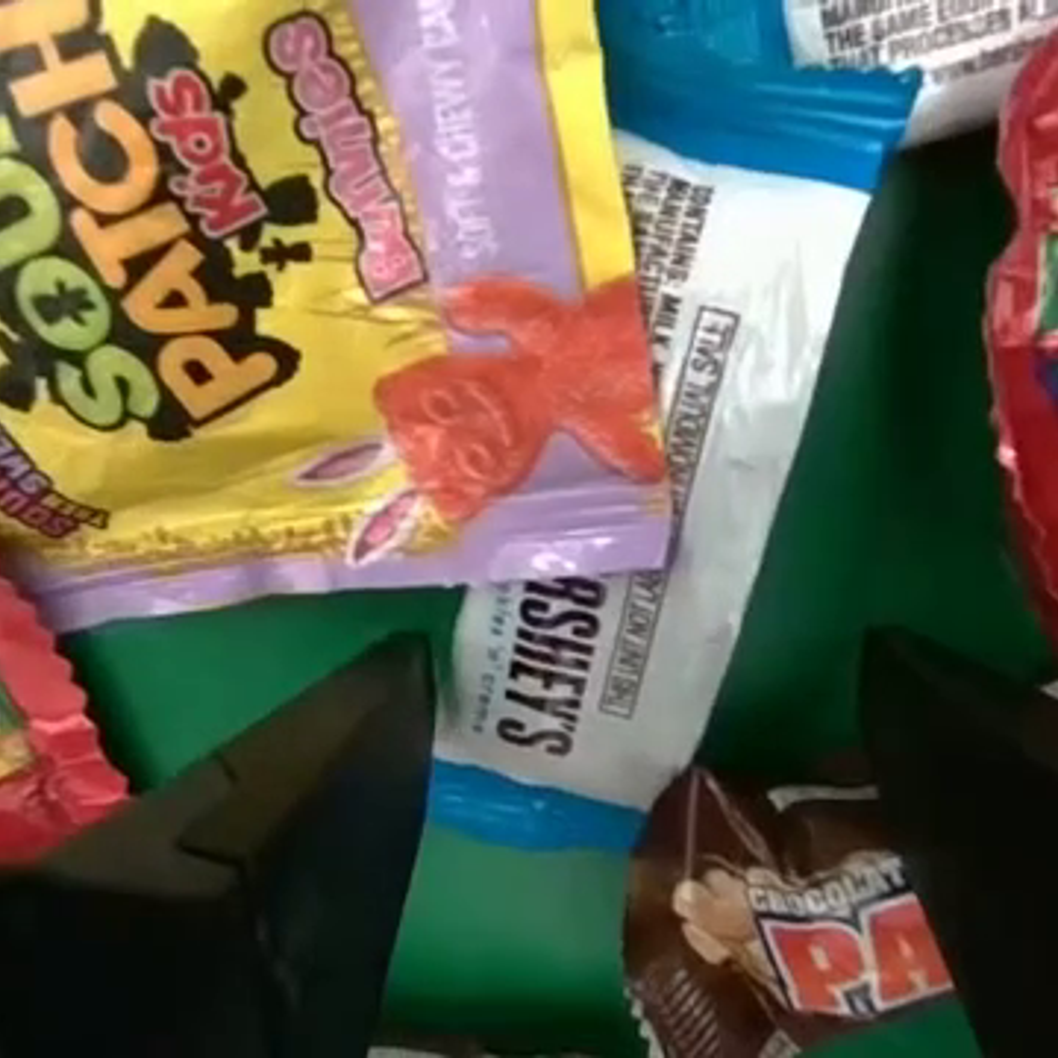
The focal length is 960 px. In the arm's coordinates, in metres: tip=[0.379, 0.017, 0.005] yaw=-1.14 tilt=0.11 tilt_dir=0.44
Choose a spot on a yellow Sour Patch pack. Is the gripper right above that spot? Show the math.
Yellow Sour Patch pack: pixel (201, 265)
Spot straight below the gripper: (638, 692)
Gap right in the picture ≈ -0.041 m
Gap up in the picture ≈ 0.047 m
Picture right, in the arm's axes = (cos(yaw), sin(yaw)) = (cos(-1.14), sin(-1.14)) = (0.418, -0.909)
Picture up, in the arm's axes = (-sin(yaw), cos(yaw)) = (0.909, 0.418)
Move = gap right × picture right + gap up × picture up = -0.041 × (0.418, -0.909) + 0.047 × (0.909, 0.418) = (0.026, 0.057) m
Goal = tip + move = (0.379, 0.017) + (0.026, 0.057) = (0.405, 0.074) m
Length of the move = √(0.026² + 0.057²) = 0.063 m
Lined up (within 0.02 m)? 0.063 ≥ 0.02, so no
